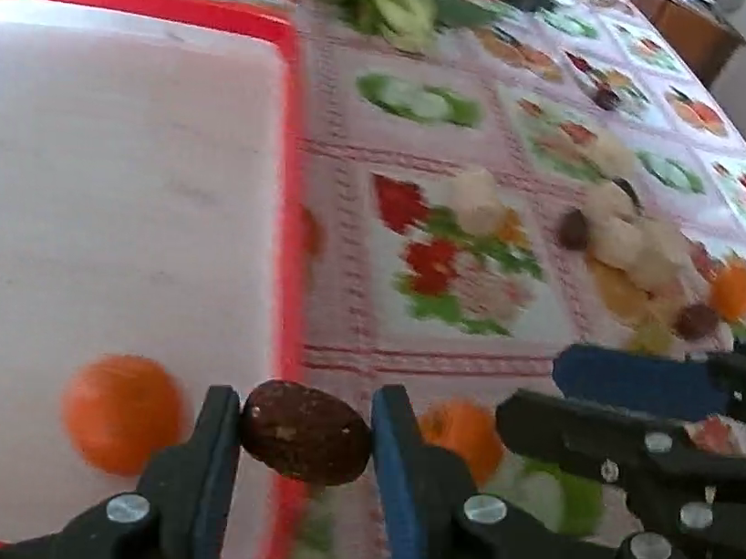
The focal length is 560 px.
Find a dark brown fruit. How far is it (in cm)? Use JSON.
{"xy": [303, 433], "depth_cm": 10.9}
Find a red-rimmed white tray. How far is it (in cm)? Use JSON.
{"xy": [70, 182], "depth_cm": 22.8}
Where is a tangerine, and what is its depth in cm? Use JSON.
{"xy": [120, 404], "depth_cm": 14.4}
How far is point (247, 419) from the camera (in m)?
0.11
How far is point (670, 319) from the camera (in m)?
0.28
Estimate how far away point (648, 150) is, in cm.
40.3
